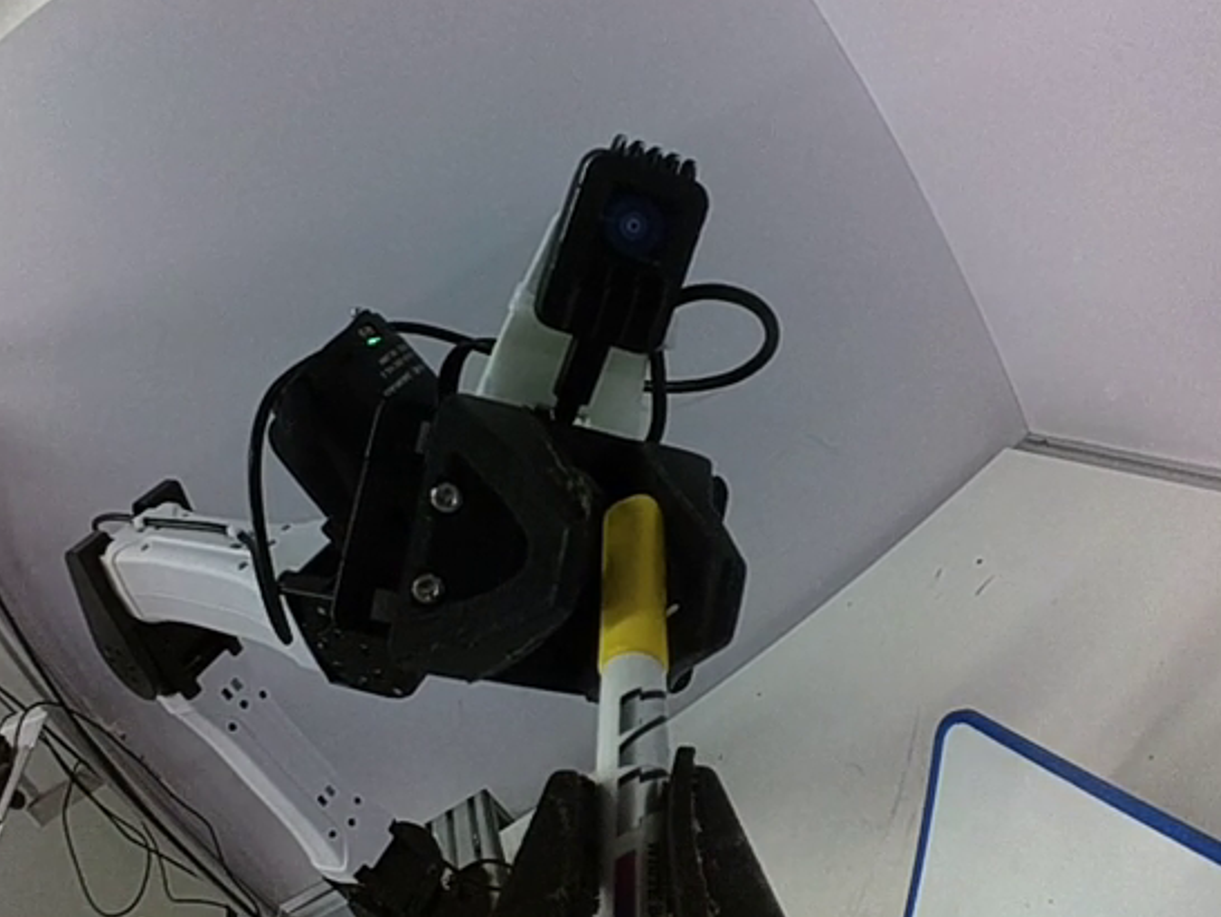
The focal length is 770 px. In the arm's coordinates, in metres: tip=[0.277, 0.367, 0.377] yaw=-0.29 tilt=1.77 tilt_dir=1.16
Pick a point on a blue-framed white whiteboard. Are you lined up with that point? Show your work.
Blue-framed white whiteboard: pixel (1038, 855)
Where the gripper would land if lowered vertically: (646, 798)
Offset right in the picture ~ 0.061 m
Offset up in the picture ~ 0.110 m, ignoring height (the point only appears below the landing spot because of the viewpoint)
Picture right, in the arm's axes = (cos(yaw), sin(yaw)) = (cos(-0.29), sin(-0.29)) = (0.958, -0.286)
Picture up, in the arm's axes = (-sin(yaw), cos(yaw)) = (0.286, 0.958)
Move = offset right * picture right + offset up * picture up = 0.061 * (0.958, -0.286) + 0.110 * (0.286, 0.958) = (0.090, 0.088) m
Target = tip + move = (0.277, 0.367) + (0.090, 0.088) = (0.367, 0.455) m
Distance to move = sqrt(0.090**2 + 0.088**2) = 0.126 m
Lined up (within 0.02 m)? 0.126 >= 0.02, so no
